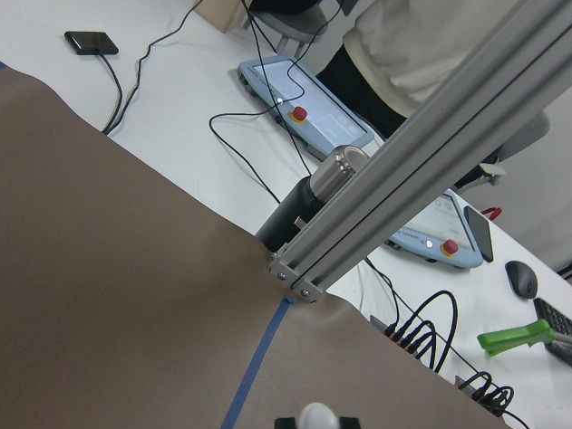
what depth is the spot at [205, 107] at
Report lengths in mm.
787 mm
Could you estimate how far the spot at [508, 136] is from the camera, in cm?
31.4 cm
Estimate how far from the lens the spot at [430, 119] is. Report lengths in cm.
32.5 cm
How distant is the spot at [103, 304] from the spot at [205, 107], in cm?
51.3 cm
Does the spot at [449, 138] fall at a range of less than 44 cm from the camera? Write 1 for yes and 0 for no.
1
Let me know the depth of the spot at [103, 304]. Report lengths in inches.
14.0 in
